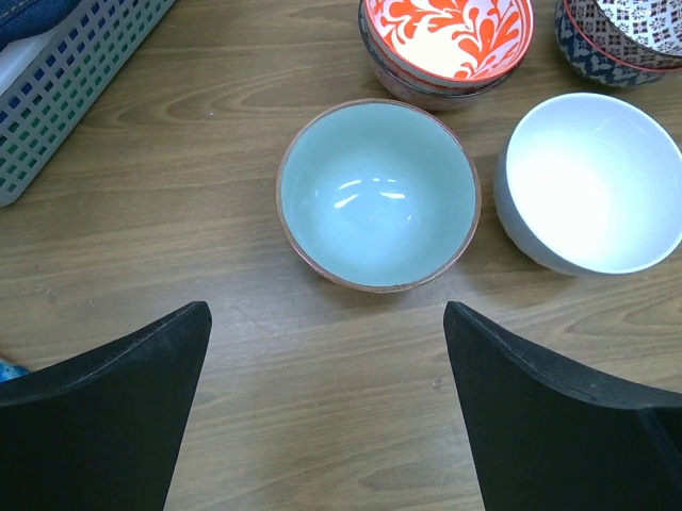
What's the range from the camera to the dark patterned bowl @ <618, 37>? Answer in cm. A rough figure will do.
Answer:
27 cm
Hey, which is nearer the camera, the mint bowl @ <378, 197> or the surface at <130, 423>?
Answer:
The surface at <130, 423>
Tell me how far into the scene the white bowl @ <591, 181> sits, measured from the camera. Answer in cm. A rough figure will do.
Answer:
29 cm
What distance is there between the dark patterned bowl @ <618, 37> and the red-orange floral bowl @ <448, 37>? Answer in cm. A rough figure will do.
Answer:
11 cm
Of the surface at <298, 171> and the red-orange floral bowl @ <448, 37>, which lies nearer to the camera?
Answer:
The surface at <298, 171>
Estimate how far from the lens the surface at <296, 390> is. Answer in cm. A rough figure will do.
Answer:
27 cm
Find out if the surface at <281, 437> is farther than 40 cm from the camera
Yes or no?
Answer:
No
